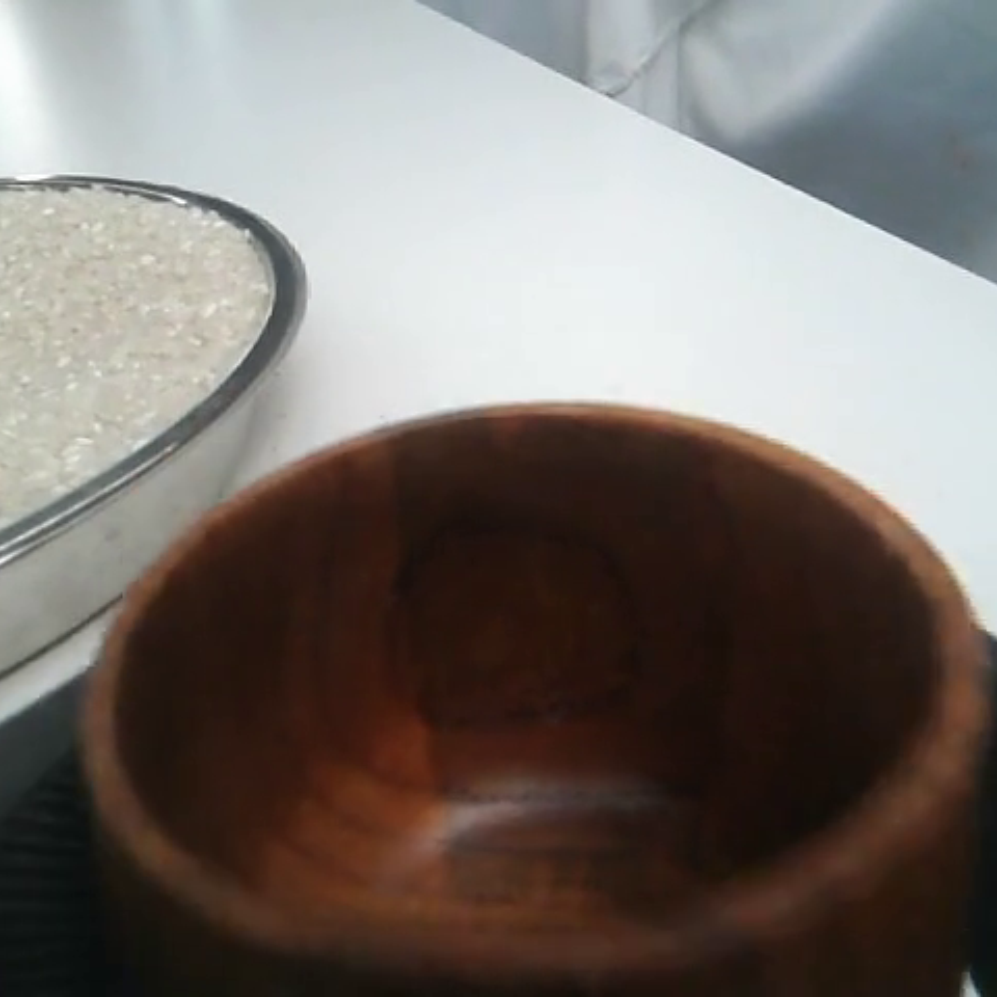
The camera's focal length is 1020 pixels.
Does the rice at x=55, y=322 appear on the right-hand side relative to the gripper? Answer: Nope
